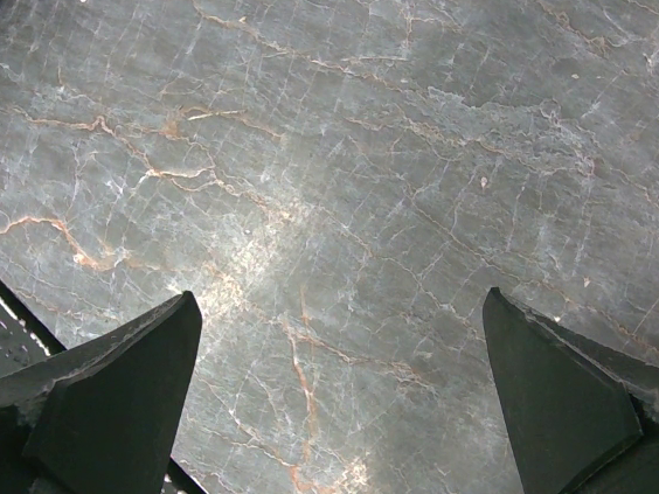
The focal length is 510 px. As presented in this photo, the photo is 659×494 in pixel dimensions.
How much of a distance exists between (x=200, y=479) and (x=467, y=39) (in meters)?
0.281

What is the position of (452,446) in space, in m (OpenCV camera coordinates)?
(0.063, 0.102, 0.254)

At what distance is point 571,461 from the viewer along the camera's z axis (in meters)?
0.091

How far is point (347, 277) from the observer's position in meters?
0.272

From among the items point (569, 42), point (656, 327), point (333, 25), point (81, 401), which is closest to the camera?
point (81, 401)

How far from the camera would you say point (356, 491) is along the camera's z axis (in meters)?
0.260

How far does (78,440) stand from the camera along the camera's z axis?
3.30 inches

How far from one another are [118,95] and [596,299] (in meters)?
0.292

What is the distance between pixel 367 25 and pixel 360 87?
3.7 cm

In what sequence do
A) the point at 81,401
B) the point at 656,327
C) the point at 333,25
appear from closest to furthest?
the point at 81,401
the point at 656,327
the point at 333,25

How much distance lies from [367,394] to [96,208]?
0.190 meters

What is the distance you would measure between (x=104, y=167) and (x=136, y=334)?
224 millimetres

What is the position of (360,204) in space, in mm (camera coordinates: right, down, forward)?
(17, -23, 275)

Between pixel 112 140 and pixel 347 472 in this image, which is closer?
pixel 347 472

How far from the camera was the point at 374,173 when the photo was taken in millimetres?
275

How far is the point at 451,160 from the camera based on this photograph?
0.269 m

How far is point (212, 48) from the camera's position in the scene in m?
0.299

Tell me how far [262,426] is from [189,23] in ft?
0.777

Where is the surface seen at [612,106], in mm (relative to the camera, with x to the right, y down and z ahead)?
(148, -73, 258)

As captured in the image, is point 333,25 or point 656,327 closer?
point 656,327

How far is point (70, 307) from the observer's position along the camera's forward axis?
297 mm

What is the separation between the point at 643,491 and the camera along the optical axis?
0.069 metres

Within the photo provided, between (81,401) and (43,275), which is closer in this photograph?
(81,401)
